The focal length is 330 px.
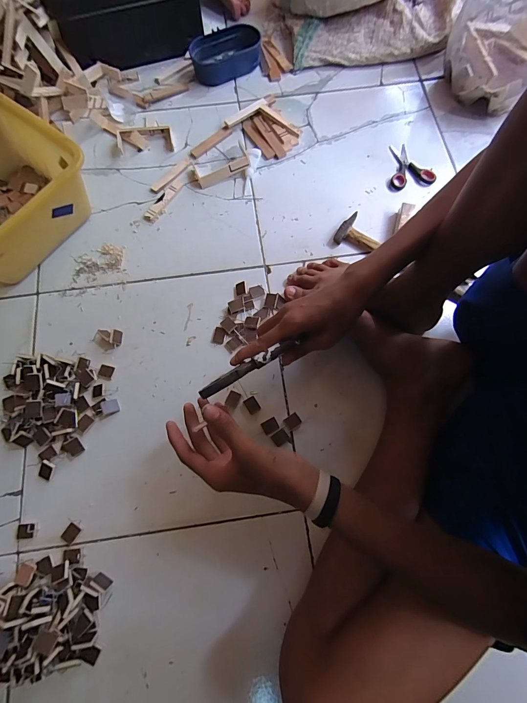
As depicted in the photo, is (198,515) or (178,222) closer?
(198,515)

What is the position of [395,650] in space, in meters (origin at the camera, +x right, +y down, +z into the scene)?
(0.132, 0.299, 0.325)

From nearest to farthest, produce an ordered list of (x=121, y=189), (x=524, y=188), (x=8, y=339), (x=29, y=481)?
1. (x=524, y=188)
2. (x=29, y=481)
3. (x=8, y=339)
4. (x=121, y=189)

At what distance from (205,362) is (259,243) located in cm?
24.1

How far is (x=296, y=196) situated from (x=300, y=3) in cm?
46.5

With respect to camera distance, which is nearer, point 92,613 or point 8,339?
point 92,613

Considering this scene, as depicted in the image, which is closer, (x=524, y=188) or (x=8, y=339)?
(x=524, y=188)

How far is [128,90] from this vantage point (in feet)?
2.26

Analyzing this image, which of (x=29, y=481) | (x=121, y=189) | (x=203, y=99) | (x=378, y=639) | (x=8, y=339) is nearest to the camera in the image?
(x=378, y=639)

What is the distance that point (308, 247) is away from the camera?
58.7 centimetres

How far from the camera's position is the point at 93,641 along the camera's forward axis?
1.328 feet

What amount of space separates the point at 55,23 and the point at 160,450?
2.624 ft

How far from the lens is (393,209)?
0.61 metres

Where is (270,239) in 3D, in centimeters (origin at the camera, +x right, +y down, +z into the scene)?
(1.2, -20.6, 59.6)

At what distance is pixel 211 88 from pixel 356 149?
0.34 m

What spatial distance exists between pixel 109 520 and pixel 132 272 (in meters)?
0.39

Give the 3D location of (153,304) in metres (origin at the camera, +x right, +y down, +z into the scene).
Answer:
(-0.187, -0.080, 0.554)

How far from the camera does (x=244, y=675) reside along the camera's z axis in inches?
15.67

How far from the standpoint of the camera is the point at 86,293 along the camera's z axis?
1.836 ft

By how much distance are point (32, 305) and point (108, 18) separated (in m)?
0.57

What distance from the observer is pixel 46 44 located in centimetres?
61.6

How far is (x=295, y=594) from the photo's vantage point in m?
0.43

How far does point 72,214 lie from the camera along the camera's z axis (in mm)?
549
